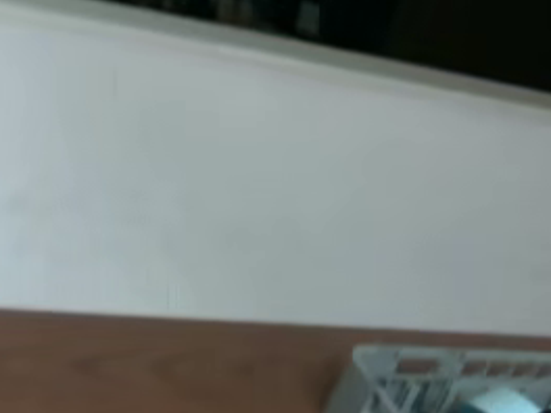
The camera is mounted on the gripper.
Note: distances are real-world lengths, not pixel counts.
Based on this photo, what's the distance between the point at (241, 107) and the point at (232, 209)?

They're about 13.2 centimeters apart.

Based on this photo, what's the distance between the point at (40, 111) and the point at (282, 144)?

They're about 28.9 centimeters apart.

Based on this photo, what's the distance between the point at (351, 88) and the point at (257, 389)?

They're about 37.7 centimeters apart.

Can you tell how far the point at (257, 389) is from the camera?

Depth: 81.3 centimeters.

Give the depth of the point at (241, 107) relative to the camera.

That's 79.0 centimeters.

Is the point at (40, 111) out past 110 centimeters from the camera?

no

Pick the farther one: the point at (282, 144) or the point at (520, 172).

The point at (520, 172) is further away.

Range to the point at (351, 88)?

It's 83.1 centimeters away.

